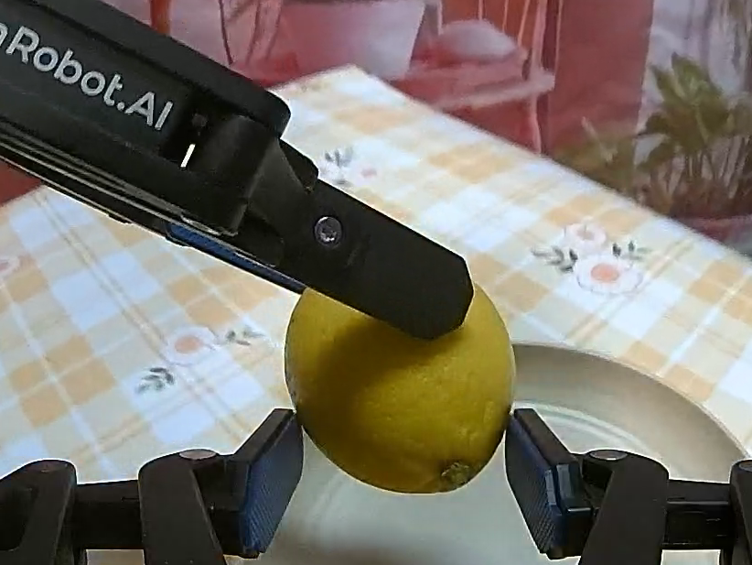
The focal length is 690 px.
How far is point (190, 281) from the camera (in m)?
0.38
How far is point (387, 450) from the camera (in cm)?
13.0
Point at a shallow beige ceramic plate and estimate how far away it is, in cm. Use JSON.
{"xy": [351, 546], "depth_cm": 24.3}
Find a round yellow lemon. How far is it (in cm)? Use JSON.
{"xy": [407, 414], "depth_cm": 12.8}
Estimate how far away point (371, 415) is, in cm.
13.0
